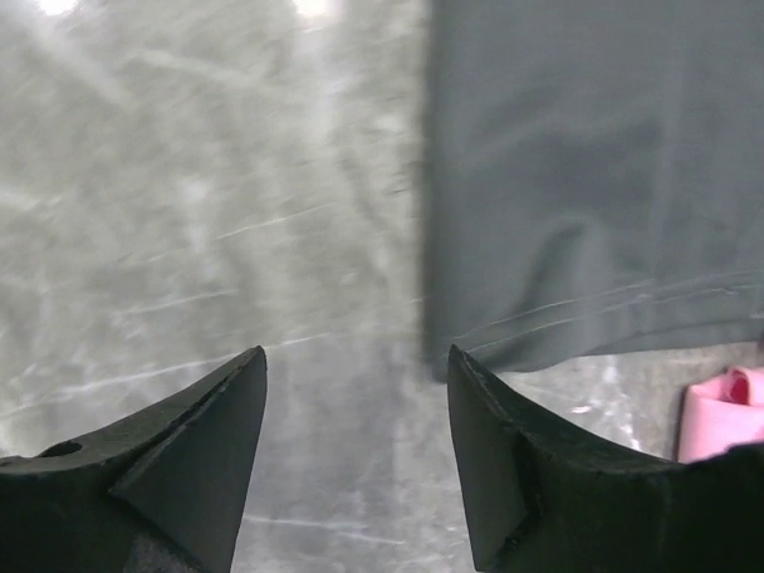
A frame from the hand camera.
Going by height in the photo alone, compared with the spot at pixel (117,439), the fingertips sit higher.
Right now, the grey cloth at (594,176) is 11 centimetres from the gripper tips.
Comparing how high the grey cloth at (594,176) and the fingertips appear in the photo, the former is higher.
